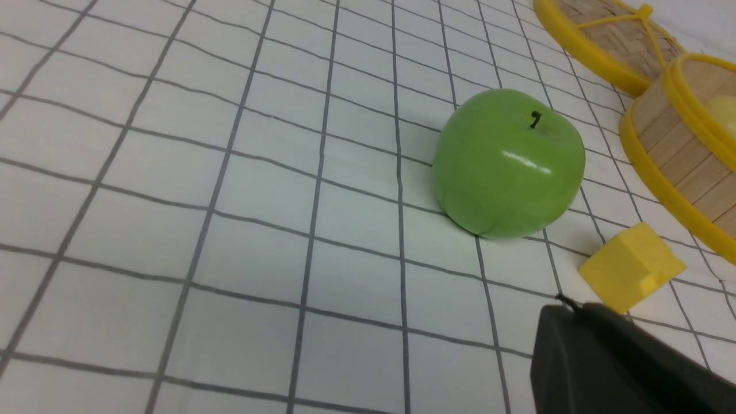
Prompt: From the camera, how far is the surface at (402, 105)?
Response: ~13.7 inches

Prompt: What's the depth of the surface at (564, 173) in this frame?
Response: ~9.9 inches

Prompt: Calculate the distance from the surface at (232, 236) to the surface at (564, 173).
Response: ~6.3 inches

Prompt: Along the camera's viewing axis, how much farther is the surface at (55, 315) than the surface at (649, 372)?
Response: ~3.5 inches

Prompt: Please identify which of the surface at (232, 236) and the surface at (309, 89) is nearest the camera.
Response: The surface at (232, 236)

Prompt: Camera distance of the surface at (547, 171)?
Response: ~9.7 inches

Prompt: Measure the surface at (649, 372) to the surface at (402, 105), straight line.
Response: ~11.0 inches

